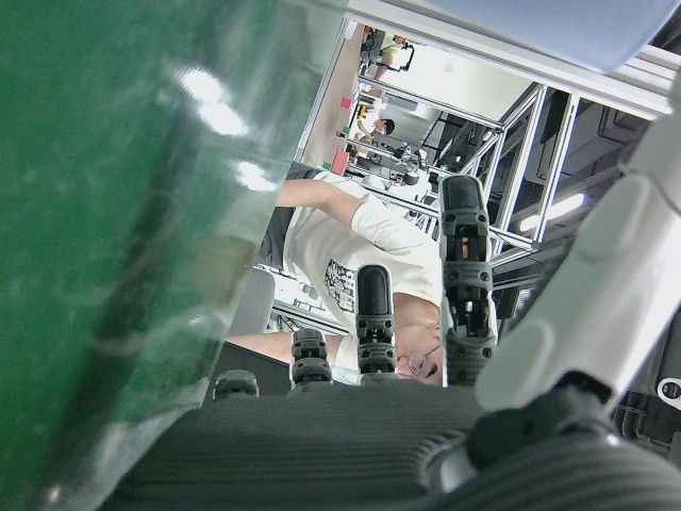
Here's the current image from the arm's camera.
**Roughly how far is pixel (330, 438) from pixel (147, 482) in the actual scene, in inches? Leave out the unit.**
1.3

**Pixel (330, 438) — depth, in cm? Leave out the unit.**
9.2

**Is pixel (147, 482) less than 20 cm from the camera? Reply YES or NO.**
YES

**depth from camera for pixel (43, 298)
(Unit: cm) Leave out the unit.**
7.1

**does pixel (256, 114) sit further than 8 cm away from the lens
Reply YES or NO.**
YES

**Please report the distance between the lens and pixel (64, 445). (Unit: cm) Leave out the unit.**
9.4

